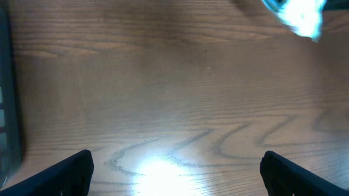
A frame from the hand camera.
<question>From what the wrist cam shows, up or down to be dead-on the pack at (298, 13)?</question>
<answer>up</answer>
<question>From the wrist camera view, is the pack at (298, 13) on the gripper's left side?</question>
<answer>no</answer>
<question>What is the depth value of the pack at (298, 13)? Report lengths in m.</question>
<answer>0.204</answer>
